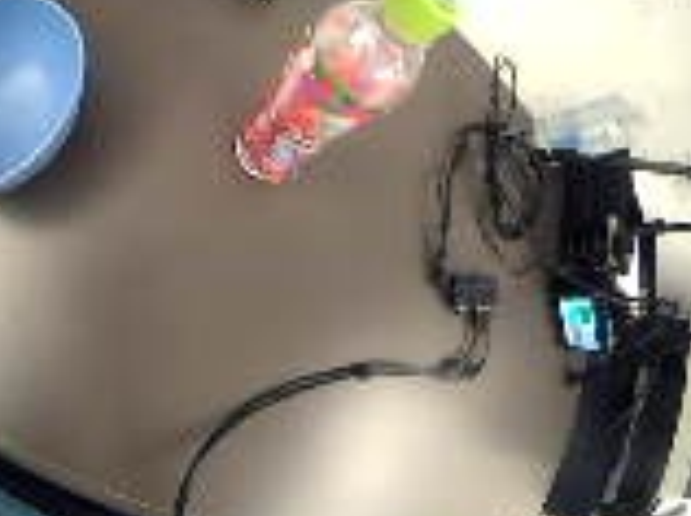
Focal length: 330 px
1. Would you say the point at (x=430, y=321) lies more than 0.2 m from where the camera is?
yes
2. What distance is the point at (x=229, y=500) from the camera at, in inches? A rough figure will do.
10 in
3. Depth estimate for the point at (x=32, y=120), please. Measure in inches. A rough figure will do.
7 in
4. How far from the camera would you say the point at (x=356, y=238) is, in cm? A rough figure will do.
33 cm
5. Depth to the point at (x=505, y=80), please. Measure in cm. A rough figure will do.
51 cm
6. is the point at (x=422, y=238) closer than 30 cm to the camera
no
